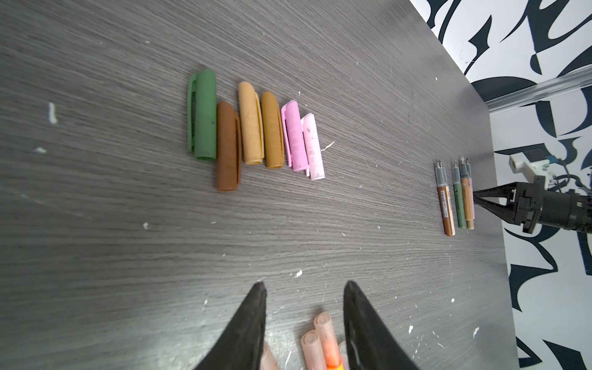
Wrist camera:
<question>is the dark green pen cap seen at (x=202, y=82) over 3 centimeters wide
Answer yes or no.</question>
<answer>No</answer>
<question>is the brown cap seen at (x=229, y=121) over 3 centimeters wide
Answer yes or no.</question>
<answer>No</answer>
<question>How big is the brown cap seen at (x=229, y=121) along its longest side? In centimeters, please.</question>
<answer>5.8 centimeters</answer>
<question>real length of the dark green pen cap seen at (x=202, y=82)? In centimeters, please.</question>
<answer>5.7 centimeters</answer>
